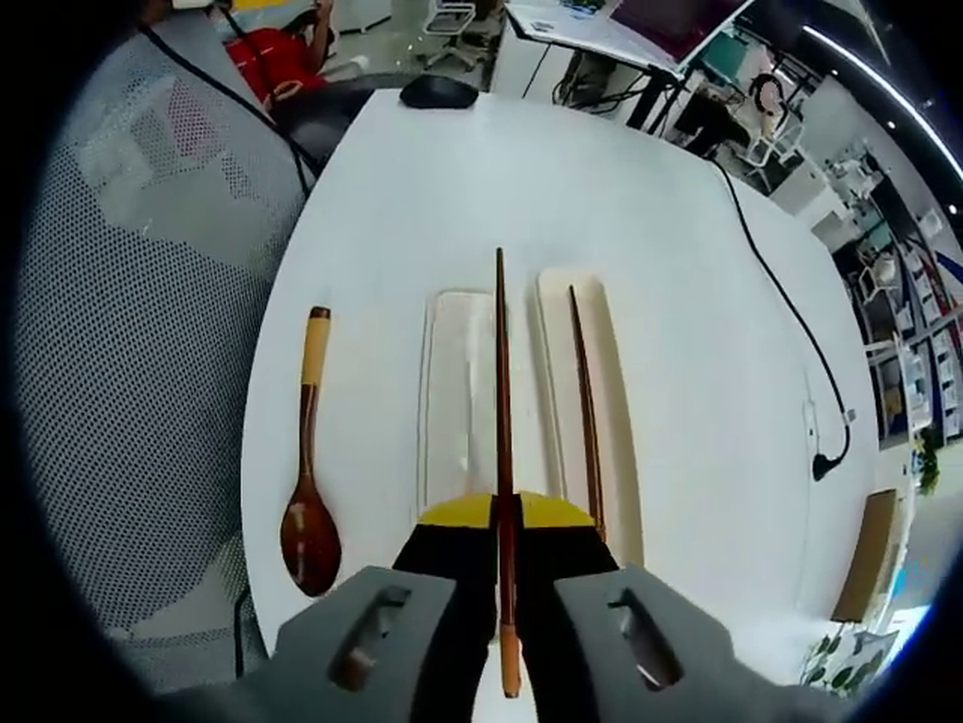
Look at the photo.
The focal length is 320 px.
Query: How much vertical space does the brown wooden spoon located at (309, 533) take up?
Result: It's 21 millimetres tall.
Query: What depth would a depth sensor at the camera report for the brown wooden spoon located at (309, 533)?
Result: It's roughly 135 millimetres from the lens.
